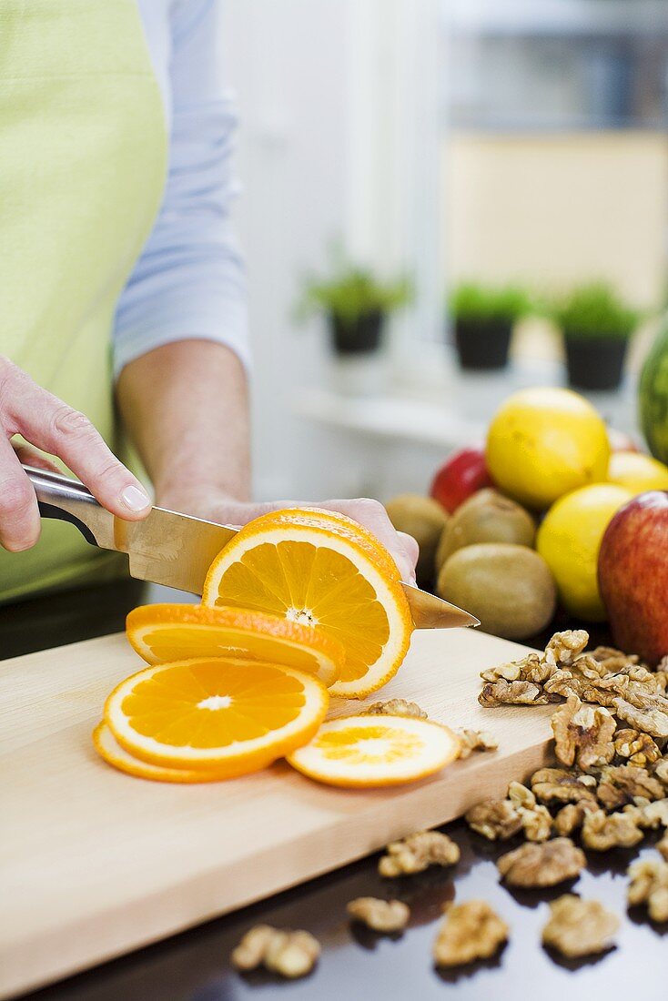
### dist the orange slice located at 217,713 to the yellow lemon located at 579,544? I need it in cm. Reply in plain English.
The yellow lemon located at 579,544 lies at a distance from the orange slice located at 217,713 of about 22.3 centimetres.

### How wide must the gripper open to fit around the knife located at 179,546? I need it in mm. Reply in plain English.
The knife located at 179,546 is roughly 29 millimetres across.

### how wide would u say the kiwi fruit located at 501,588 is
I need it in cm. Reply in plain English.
The physical width of the kiwi fruit located at 501,588 comes out to 5.3 centimetres.

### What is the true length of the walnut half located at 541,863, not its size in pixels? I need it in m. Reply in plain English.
The true length of the walnut half located at 541,863, not its pixel size, is 0.029 metres.

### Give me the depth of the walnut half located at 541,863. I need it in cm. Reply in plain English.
Looking through the camera, the walnut half located at 541,863 is about 54.5 centimetres away.

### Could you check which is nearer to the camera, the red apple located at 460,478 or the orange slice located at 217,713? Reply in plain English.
Comparing the red apple located at 460,478 with the orange slice located at 217,713, the nearer to the camera is the orange slice.

